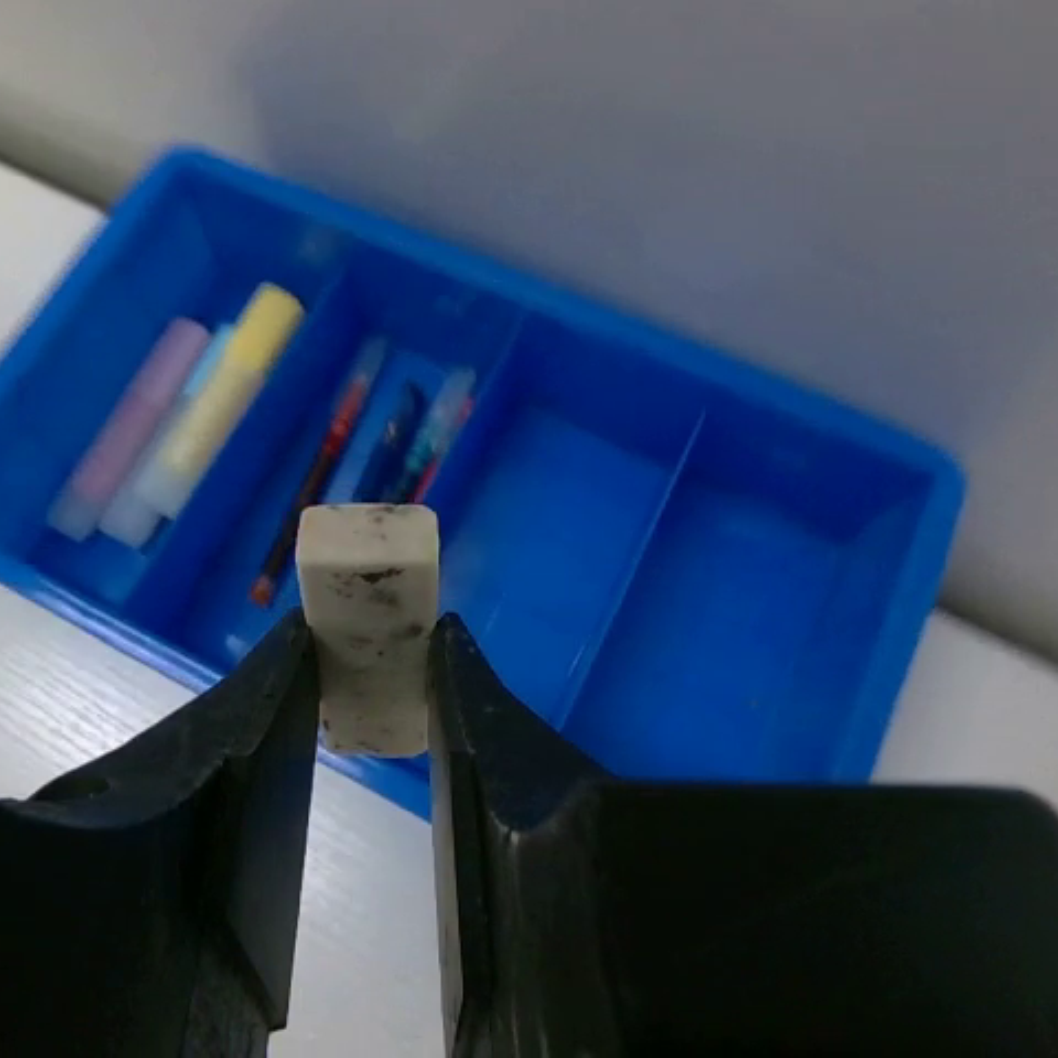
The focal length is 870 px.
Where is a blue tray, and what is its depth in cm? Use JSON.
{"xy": [693, 552], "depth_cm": 37.6}
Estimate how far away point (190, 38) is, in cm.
33.2
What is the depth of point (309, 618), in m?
0.131
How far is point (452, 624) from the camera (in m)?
0.136
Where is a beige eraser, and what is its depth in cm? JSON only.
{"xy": [366, 556], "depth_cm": 12.3}
